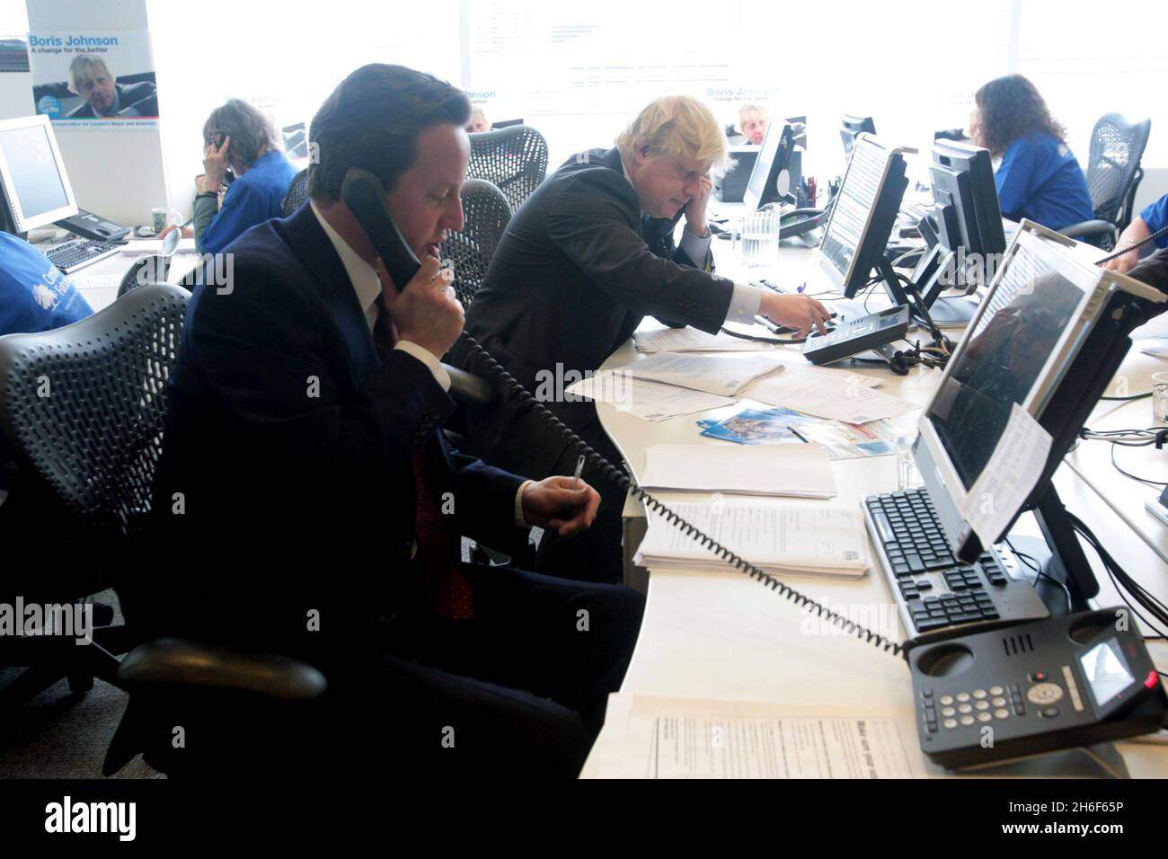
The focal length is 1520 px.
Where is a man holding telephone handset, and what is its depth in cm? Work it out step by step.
Location: (374, 473)
Endpoints: (315, 117), (450, 772)
Size in pixels = √((450 − 315)² + (772 − 117)²) = 669 px
True size ≈ 84.4 cm
Depth = focal length × true size / size in pixels = 1520 × 84.4 / 669 = 191.8 cm
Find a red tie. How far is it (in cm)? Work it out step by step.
Location: (429, 516)
Endpoints: (377, 300), (455, 618)
Size in pixels = √((455 − 377)² + (618 − 300)²) = 327 px
True size ≈ 45.6 cm
Depth = focal length × true size / size in pixels = 1520 × 45.6 / 327 = 212.0 cm
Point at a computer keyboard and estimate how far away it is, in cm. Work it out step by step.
Location: (942, 575)
Endpoints: (864, 512), (1019, 622)
Size in pixels = √((1019 − 864)² + (622 − 512)²) = 190 px
True size ≈ 22.3 cm
Depth = focal length × true size / size in pixels = 1520 × 22.3 / 190 = 178.4 cm
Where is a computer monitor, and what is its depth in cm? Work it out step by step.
Location: (961, 232)
Endpoints: (952, 325), (968, 145)
Size in pixels = √((968 − 952)² + (325 − 145)²) = 181 px
True size ≈ 34.7 cm
Depth = focal length × true size / size in pixels = 1520 × 34.7 / 181 = 291.4 cm
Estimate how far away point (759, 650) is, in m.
1.750
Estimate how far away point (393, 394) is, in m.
1.921
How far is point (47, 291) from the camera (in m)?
2.872
